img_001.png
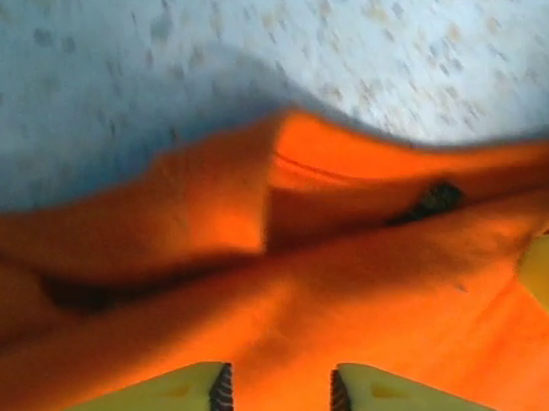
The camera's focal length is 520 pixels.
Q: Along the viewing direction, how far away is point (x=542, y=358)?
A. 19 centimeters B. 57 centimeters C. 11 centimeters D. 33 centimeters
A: A. 19 centimeters
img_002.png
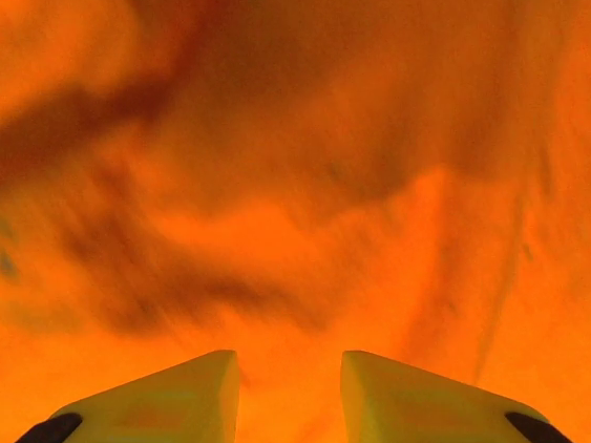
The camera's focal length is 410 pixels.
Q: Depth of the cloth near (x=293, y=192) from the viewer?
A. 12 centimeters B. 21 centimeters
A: A. 12 centimeters
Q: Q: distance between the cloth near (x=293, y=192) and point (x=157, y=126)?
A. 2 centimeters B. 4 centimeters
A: B. 4 centimeters
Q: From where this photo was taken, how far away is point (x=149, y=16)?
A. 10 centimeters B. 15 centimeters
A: A. 10 centimeters
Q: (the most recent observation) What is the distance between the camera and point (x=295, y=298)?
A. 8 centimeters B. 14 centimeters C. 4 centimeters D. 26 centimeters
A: B. 14 centimeters
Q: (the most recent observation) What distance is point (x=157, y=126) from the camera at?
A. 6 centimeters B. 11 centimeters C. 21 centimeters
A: B. 11 centimeters
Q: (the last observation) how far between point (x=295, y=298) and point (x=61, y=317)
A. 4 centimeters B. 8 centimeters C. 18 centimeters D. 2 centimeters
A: B. 8 centimeters
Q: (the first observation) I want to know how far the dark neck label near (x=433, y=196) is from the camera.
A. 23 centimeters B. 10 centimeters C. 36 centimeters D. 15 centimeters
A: D. 15 centimeters
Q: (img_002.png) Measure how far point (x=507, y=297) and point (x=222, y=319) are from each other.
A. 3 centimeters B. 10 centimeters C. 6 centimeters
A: B. 10 centimeters
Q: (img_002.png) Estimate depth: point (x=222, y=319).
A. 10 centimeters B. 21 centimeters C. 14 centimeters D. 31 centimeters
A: C. 14 centimeters
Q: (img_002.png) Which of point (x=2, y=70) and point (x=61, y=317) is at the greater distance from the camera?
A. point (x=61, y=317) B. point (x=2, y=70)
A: A. point (x=61, y=317)
